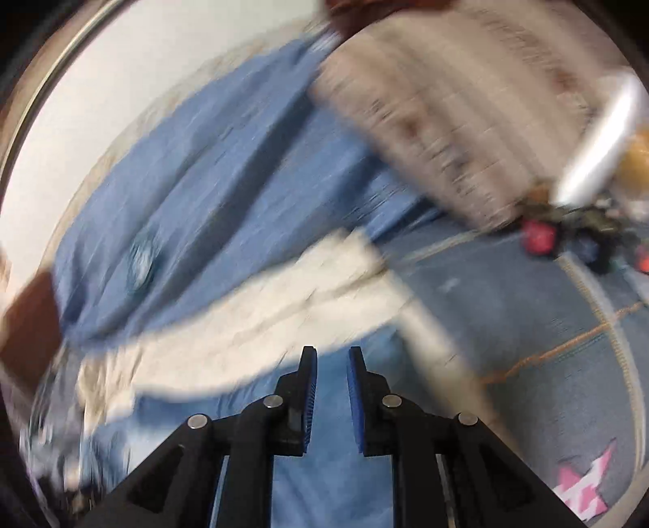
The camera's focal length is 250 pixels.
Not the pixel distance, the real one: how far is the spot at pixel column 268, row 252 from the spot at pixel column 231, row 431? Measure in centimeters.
34.4 centimeters

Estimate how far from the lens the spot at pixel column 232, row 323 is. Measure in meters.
0.365 meters

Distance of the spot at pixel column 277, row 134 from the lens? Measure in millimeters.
346 millimeters

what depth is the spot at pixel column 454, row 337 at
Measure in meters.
0.199 meters

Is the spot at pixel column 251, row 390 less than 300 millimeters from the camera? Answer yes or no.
Yes

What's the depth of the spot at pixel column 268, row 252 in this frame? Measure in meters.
0.391 meters

